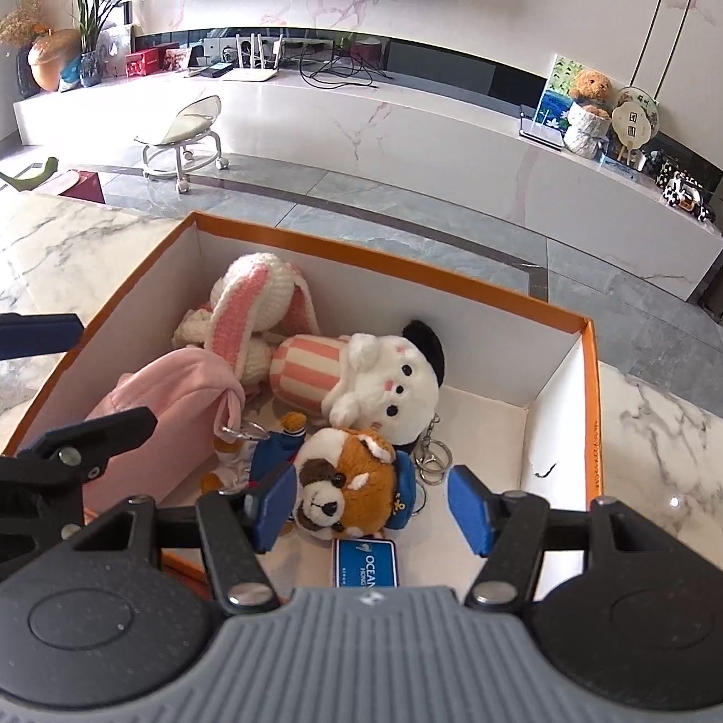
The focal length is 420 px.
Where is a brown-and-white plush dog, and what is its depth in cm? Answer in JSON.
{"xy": [345, 468], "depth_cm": 22.2}
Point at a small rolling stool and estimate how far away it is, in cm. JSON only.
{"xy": [193, 121], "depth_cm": 108.6}
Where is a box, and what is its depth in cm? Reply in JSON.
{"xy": [147, 61], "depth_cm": 121.3}
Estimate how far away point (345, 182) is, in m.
1.299
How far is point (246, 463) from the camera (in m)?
0.235
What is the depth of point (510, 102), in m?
1.183
